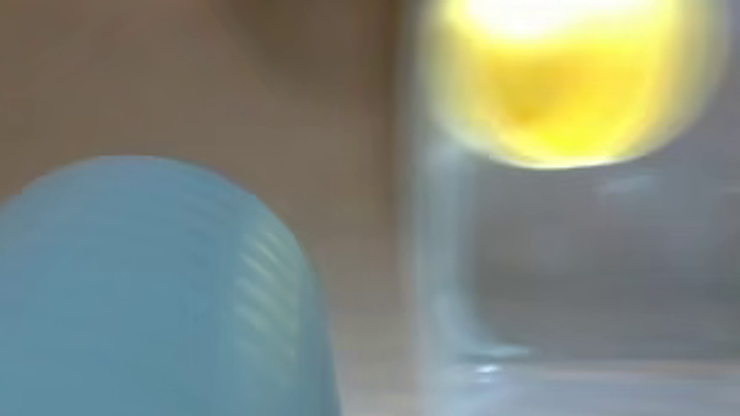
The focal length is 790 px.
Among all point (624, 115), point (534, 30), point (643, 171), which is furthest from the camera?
point (643, 171)

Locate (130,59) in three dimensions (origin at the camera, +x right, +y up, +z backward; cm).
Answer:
(-9.7, 6.0, -31.9)

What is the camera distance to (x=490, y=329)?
13.14 inches

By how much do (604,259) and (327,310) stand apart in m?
0.119

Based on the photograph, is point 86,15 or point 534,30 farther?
point 86,15

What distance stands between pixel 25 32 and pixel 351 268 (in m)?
0.162

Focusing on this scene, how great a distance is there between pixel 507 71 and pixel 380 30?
0.076 meters

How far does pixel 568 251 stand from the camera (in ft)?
1.100

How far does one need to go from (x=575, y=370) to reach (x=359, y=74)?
6.10 inches

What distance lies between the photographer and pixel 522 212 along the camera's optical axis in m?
0.333

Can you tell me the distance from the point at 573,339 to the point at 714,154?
0.098m

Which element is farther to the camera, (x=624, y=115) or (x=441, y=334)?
(x=441, y=334)

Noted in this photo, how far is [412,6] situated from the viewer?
328 millimetres

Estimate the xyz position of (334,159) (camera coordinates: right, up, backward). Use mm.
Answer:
(-15, 20, -327)

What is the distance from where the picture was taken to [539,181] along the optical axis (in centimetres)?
33.3

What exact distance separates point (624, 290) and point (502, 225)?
0.060 metres

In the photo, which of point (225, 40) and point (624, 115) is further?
point (225, 40)

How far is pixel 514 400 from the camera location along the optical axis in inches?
13.24

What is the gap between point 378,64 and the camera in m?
0.327

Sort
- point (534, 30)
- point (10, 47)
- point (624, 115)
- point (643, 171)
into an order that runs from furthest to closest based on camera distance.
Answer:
point (643, 171), point (10, 47), point (534, 30), point (624, 115)

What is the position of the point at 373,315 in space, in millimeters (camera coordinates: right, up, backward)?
(1, -45, -330)

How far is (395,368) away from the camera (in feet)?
1.088

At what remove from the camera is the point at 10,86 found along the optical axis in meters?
0.315
